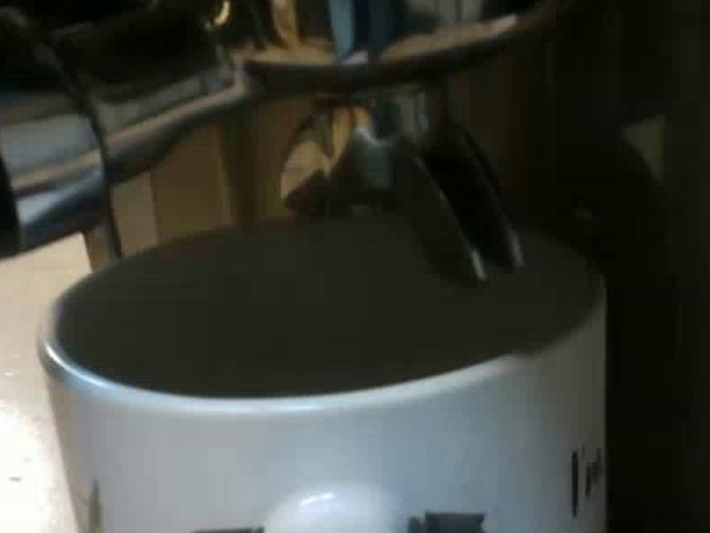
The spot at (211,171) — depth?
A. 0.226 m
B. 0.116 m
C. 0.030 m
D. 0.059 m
A. 0.226 m
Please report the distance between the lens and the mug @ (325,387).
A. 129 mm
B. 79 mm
A. 129 mm
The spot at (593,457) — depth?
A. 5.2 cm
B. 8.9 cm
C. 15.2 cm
C. 15.2 cm
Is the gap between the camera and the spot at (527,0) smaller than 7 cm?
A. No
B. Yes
A. No
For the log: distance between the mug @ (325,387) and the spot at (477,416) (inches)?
0.7 in
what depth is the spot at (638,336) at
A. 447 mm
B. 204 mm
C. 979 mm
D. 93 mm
B. 204 mm
